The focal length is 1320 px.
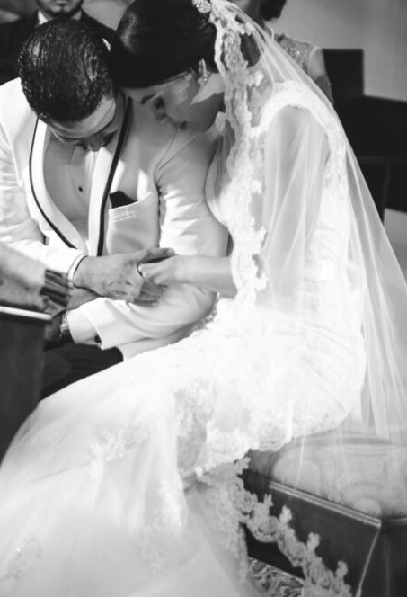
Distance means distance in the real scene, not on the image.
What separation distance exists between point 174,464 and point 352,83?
7.88 meters

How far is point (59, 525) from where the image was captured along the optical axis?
237 centimetres

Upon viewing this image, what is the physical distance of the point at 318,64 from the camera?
16.8 ft

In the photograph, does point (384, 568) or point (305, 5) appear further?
point (305, 5)

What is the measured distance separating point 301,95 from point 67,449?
840 millimetres

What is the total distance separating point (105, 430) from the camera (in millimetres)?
2440

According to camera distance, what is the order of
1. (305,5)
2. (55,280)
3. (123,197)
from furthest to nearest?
(305,5)
(123,197)
(55,280)

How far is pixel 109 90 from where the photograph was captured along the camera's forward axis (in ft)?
8.58

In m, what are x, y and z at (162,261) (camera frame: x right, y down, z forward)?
(-0.09, -0.08, 2.75)

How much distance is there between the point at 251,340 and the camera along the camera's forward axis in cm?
265

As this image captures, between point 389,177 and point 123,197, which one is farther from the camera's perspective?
point 389,177

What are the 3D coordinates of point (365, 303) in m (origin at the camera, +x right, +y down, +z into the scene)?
(0.34, 0.01, 2.78)

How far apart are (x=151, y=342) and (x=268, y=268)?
39cm

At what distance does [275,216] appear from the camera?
2632 mm

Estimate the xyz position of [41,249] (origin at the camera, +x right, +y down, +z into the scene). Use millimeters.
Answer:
(-368, -111, 2993)

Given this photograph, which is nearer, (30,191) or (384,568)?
(384,568)

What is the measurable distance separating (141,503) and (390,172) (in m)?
6.51

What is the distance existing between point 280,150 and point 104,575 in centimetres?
90

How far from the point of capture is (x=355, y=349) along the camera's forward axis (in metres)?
2.71

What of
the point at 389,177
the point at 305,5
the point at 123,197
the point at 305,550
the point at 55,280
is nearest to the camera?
the point at 55,280

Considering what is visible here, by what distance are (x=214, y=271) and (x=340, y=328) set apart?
0.29m

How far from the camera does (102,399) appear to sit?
99.3 inches

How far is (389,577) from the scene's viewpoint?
231cm
